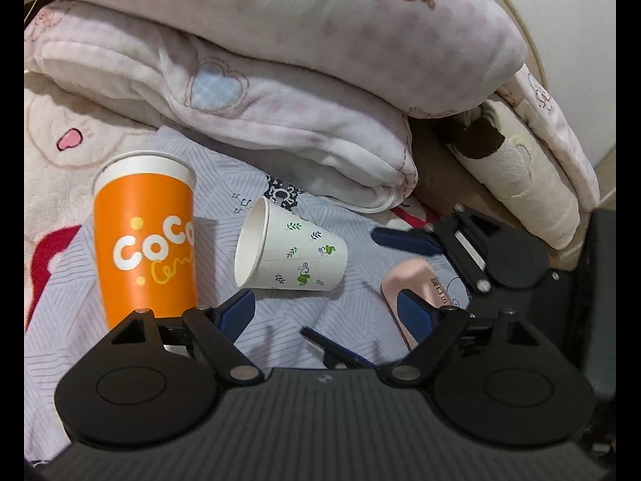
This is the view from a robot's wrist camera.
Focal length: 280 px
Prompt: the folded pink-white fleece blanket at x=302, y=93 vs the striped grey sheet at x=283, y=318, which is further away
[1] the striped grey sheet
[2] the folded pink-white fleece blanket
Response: 2

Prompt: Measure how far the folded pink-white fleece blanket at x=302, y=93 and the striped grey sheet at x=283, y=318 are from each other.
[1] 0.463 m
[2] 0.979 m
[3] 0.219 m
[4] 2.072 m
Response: 3

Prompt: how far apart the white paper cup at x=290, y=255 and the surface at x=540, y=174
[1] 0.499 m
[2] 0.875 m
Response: 1

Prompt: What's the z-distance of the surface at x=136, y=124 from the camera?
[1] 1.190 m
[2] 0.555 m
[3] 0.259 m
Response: 3

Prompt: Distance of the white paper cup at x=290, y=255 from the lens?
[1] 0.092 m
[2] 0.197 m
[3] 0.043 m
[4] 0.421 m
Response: 2

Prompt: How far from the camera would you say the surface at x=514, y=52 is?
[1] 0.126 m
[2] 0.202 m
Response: 2

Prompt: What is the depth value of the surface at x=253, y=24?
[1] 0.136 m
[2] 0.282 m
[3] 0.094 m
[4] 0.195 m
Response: 4

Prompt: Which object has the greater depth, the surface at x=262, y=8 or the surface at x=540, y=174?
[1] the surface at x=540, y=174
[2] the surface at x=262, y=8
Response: 1

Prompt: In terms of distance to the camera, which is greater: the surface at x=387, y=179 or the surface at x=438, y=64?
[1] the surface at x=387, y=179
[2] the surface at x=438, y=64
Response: 1

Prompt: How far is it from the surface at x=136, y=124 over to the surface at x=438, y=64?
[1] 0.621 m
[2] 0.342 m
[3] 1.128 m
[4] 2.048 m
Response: 2

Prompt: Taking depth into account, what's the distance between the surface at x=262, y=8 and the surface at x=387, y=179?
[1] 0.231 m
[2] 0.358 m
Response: 1

